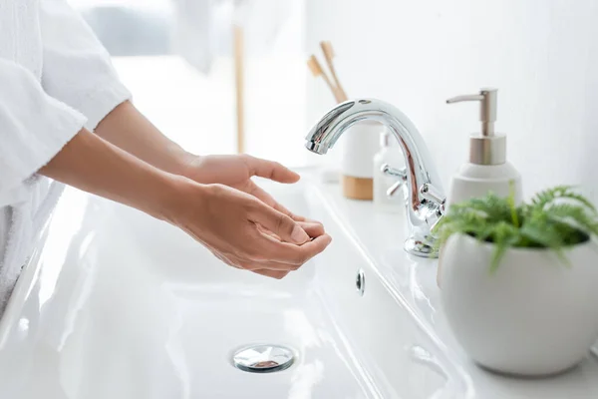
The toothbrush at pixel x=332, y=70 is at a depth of 5 feet.
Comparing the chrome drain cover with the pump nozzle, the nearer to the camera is the pump nozzle.
